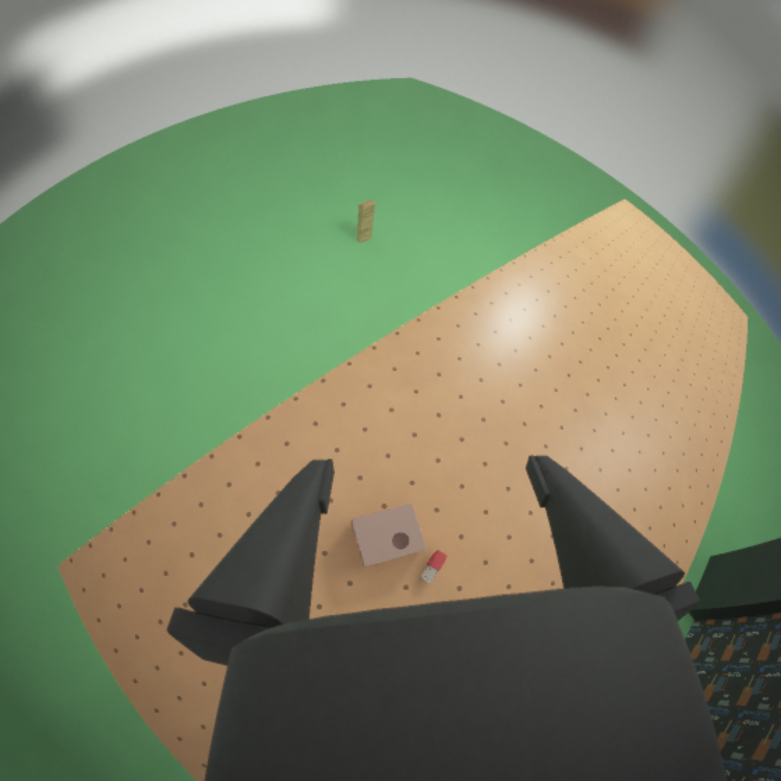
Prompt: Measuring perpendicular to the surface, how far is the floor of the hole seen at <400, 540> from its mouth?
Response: Roughly 9 millimeters.

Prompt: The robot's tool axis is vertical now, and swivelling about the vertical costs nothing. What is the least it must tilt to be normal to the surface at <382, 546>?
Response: Roughly 0°.

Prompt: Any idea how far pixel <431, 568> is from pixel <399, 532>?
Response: Roughly 54 millimeters.

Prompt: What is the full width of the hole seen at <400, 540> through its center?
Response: Roughly 17 millimeters.

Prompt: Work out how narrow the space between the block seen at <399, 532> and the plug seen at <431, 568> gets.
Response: Roughly 12 millimeters.

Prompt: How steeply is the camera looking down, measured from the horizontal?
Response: Roughly 61°.

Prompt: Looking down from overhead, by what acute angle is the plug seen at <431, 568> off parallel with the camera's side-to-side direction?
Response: Roughly 57°.

